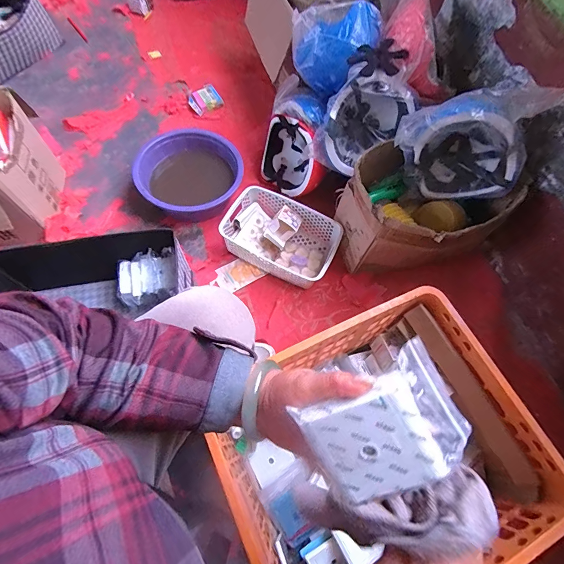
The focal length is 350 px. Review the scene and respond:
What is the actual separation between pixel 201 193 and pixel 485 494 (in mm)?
1020

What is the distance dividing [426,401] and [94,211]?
3.453 feet

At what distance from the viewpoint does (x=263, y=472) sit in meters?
0.704

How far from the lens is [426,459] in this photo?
0.859 ft

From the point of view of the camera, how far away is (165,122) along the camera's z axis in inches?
46.32

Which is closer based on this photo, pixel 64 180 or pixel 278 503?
pixel 278 503

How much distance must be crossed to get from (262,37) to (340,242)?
2.203ft

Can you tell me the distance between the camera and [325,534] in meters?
0.636

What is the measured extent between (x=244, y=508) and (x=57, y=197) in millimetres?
983

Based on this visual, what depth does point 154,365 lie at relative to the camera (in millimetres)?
316

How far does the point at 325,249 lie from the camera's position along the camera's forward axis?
0.991 metres

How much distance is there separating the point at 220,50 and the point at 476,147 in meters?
1.000

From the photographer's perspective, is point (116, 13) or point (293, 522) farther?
point (116, 13)

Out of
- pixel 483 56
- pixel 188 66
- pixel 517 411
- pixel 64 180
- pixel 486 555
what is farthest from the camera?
pixel 188 66

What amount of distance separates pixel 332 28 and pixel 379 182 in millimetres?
362

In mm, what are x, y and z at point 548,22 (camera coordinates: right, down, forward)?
(518, -504, 674)

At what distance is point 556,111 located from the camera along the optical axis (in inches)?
27.27

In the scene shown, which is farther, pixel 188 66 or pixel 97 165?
pixel 188 66

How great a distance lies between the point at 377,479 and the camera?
10.82 inches

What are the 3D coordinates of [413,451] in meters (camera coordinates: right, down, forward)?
(0.099, 0.128, 0.262)

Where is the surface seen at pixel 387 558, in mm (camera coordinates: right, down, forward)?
(96, 253, 317)

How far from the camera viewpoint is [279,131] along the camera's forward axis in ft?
3.338

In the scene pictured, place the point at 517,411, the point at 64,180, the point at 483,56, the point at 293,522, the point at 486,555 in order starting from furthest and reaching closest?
the point at 64,180 → the point at 483,56 → the point at 293,522 → the point at 517,411 → the point at 486,555
